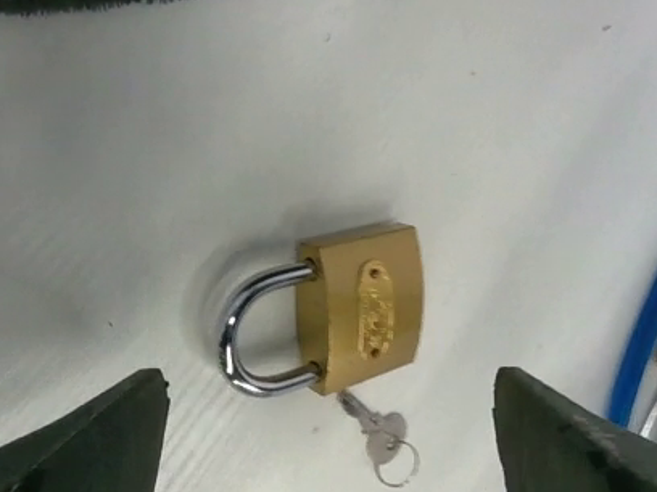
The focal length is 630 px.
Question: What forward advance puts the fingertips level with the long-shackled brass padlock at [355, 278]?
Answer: I'd say 0.043 meters.

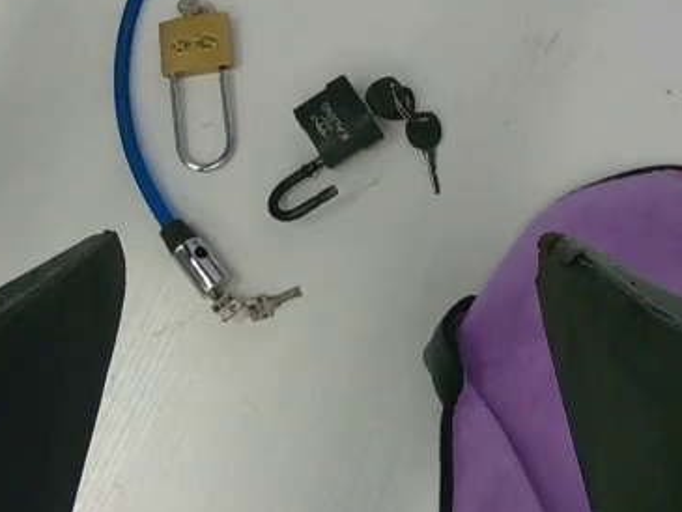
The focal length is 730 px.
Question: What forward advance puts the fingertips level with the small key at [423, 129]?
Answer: I'd say 0.285 meters.

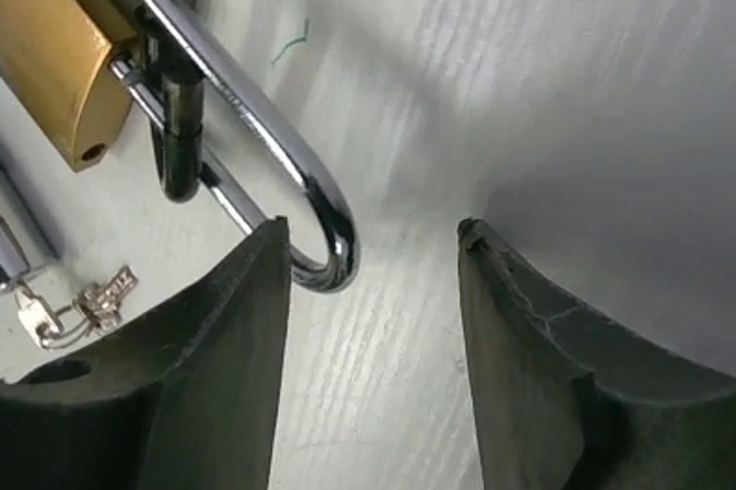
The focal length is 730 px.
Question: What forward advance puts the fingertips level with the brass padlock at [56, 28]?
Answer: I'd say 0.059 meters.

